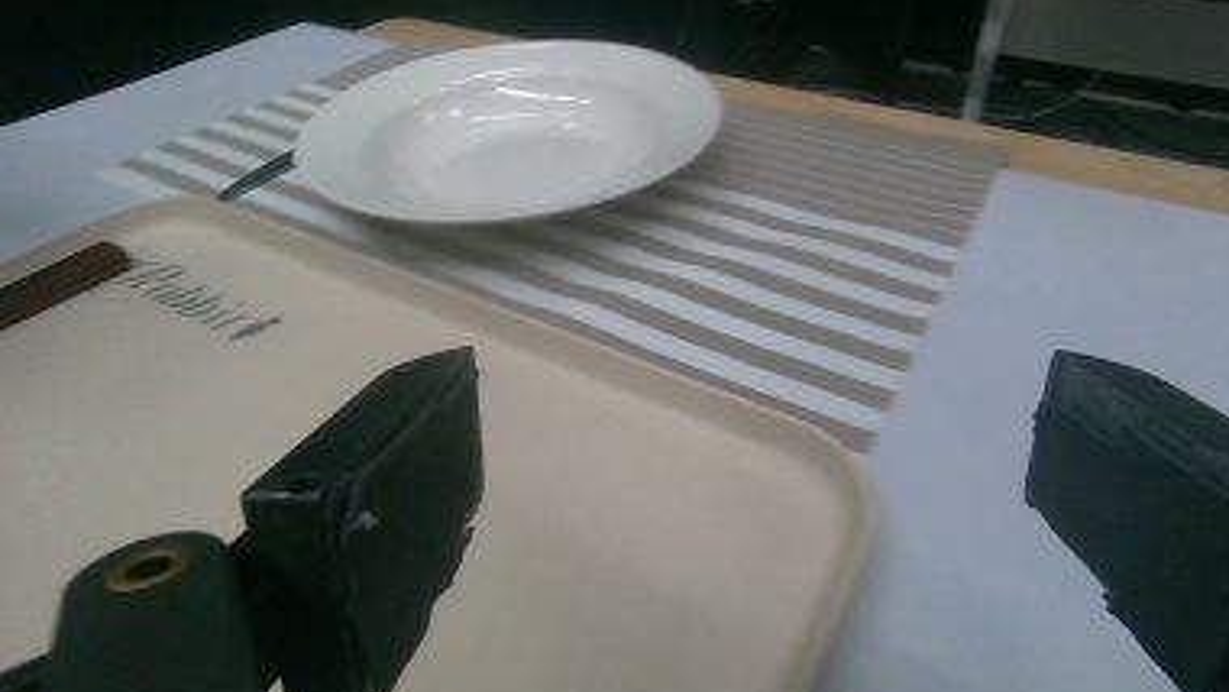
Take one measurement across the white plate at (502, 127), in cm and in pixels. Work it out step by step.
True span ≈ 20.9 cm
Edges: (297, 158), (724, 105)
Span in pixels = √((724 - 297)² + (158 - 105)²) = 430 px
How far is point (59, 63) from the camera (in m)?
0.563
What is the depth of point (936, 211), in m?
0.347
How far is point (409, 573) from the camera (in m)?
0.072
